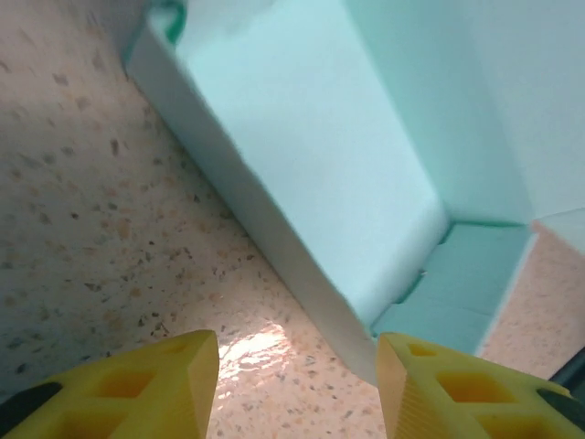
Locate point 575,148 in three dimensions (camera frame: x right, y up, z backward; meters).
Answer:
(0.109, 0.027, -0.136)

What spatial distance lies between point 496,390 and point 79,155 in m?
0.116

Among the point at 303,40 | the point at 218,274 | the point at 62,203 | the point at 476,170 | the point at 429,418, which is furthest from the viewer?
the point at 476,170

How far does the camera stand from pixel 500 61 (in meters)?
0.134

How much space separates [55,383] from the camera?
0.065 metres

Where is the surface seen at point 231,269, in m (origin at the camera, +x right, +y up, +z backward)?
(-0.022, -0.018, -0.126)

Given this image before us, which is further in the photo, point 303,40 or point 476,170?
point 476,170

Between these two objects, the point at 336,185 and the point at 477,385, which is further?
the point at 336,185

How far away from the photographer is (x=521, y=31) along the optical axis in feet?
0.407

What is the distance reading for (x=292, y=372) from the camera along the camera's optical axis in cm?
14.0

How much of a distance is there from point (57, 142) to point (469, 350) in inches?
6.16

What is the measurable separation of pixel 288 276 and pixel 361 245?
0.151ft

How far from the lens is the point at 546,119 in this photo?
0.446 ft

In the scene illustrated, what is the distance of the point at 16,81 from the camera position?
0.306ft

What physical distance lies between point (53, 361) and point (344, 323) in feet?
0.287

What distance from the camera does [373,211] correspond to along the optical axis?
0.543ft

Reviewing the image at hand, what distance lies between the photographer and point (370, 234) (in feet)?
0.539

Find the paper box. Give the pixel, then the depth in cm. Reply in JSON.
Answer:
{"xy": [303, 183], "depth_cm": 14.3}
